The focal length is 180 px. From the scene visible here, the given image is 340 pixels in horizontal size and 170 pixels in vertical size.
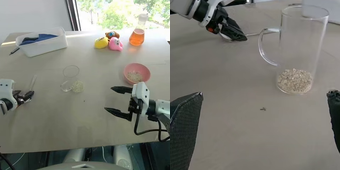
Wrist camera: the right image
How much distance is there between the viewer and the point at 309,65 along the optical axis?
0.837 ft

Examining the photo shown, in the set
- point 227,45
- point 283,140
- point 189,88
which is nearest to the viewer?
point 283,140

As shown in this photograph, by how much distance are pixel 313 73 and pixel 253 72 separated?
0.100 m

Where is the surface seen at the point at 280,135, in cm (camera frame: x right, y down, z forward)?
(3.0, 5.8, 20.5)

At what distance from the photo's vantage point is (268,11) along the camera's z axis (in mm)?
611

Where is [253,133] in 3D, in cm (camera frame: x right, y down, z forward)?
(-0.2, 5.7, 20.9)

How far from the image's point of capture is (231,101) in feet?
0.839

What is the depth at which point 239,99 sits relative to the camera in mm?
259

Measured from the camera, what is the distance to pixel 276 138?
0.662 feet

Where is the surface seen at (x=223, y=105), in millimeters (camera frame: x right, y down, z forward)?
(-44, 29, 249)

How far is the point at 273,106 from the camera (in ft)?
0.803

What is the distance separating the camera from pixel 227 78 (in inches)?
11.81

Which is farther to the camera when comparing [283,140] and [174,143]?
[283,140]

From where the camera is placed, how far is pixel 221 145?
7.76 inches

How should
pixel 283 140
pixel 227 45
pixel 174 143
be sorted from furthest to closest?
pixel 227 45
pixel 283 140
pixel 174 143

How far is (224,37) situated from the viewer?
42.4 cm

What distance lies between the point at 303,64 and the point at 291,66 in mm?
17

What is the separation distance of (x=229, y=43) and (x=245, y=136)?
0.266 meters

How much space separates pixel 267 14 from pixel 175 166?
59.2 centimetres

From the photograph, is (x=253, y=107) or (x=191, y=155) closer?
(x=191, y=155)

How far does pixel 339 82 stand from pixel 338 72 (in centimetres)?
3.3

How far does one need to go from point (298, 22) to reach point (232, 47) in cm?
21.3

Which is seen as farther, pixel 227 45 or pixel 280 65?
pixel 227 45
